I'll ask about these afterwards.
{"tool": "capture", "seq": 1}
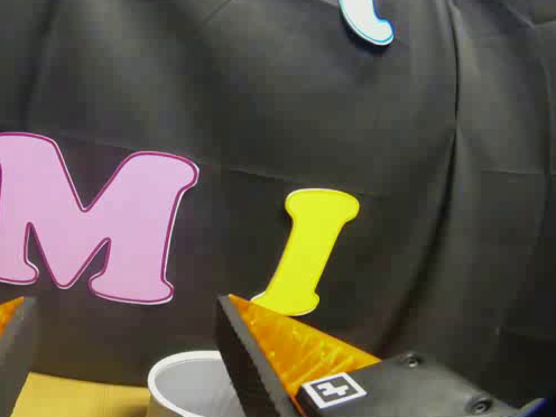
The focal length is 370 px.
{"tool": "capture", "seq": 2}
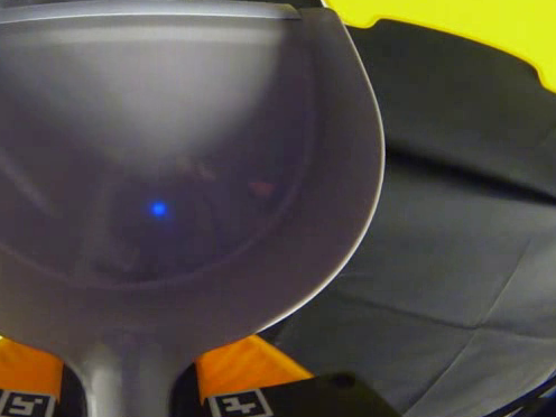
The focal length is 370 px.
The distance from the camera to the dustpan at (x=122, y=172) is 0.144m.
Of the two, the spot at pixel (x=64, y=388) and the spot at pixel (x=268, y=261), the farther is the spot at pixel (x=268, y=261).
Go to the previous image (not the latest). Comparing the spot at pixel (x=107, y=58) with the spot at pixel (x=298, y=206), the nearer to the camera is the spot at pixel (x=107, y=58).
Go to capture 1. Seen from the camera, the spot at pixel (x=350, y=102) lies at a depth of 0.711m.
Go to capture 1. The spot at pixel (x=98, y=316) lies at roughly 0.595m from the camera.
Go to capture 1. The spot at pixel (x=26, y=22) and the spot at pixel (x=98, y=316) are 0.651m apart.
